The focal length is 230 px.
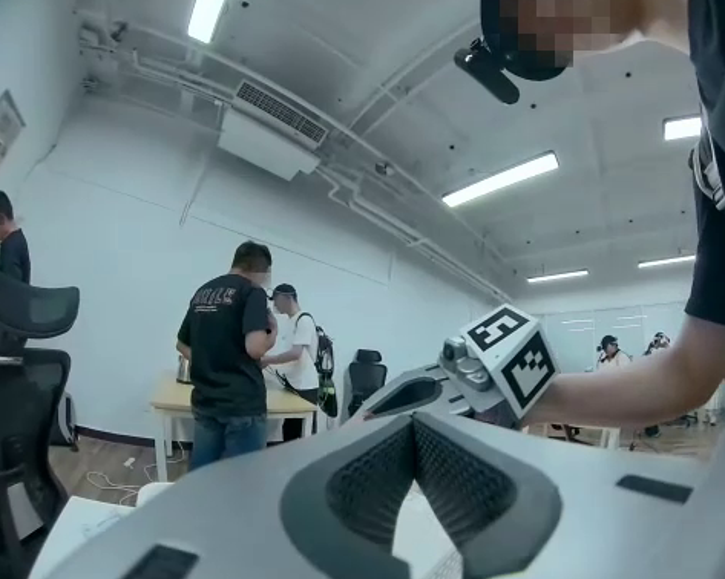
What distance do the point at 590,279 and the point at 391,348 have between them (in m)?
5.044

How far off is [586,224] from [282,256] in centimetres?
511.3

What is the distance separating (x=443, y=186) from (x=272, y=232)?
8.156ft

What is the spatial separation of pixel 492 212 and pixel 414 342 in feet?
8.767

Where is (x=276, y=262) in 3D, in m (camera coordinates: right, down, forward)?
(-0.946, -0.294, 2.550)

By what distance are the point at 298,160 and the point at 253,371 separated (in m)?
2.020

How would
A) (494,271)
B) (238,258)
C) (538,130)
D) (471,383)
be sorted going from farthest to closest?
1. (494,271)
2. (538,130)
3. (238,258)
4. (471,383)

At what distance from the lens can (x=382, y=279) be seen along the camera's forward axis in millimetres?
3370

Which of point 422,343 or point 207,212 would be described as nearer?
point 207,212

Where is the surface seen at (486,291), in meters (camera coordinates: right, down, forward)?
(2.983, 0.040, 5.050)

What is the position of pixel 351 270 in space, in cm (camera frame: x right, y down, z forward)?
(-14.5, -25.4, 309.6)

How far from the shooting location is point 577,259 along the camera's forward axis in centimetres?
405.3

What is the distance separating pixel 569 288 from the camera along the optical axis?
416.2 centimetres

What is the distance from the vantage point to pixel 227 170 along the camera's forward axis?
230.8cm

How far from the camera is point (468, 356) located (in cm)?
20.8

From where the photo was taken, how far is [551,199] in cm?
281.9

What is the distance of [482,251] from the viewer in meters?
4.605

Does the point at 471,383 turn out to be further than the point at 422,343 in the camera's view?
No

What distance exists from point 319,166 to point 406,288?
2.179 m

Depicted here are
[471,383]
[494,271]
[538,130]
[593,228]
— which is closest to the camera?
[471,383]

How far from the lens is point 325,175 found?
237.6 cm

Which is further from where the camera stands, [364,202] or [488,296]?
[488,296]

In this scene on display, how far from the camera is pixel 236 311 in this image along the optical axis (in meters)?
1.011
